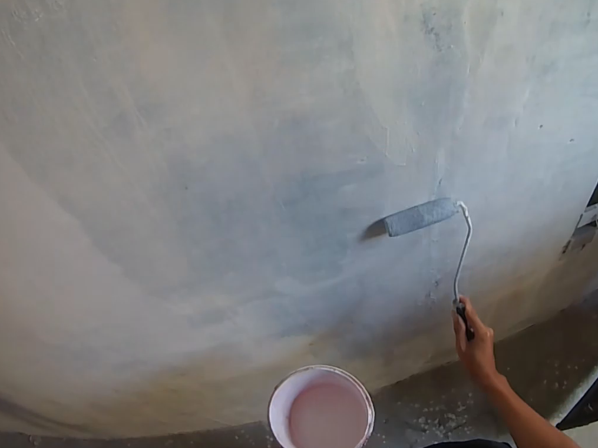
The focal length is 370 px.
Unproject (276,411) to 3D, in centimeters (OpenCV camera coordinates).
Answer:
(-5.1, 31.4, 55.6)

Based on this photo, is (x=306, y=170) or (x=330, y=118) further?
(x=306, y=170)

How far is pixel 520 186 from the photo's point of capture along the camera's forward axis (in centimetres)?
55.9

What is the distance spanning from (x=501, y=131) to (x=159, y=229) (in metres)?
0.509

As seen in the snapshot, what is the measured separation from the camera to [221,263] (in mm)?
572

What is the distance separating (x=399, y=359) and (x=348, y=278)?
606 millimetres

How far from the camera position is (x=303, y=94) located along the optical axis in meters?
0.374

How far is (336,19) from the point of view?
0.314 metres

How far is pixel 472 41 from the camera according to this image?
0.340m

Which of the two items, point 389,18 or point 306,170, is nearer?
point 389,18

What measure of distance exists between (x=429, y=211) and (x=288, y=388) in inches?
14.68

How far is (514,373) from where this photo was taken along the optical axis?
121.4 cm

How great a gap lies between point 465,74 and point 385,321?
629 millimetres

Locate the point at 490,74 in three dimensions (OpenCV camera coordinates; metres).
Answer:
(0.230, -0.186, 0.376)

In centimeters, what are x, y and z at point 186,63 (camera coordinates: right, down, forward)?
(-11.8, -15.4, 32.5)

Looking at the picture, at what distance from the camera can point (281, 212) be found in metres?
0.508

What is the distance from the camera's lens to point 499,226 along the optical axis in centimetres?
64.9

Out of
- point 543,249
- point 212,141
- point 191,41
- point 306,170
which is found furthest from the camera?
point 543,249

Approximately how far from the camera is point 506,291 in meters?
0.916

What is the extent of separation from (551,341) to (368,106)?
144.9 cm

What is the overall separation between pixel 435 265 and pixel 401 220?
0.761 ft

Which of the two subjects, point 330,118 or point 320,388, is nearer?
point 330,118

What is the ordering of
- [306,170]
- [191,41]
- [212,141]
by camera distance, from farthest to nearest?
[306,170], [212,141], [191,41]
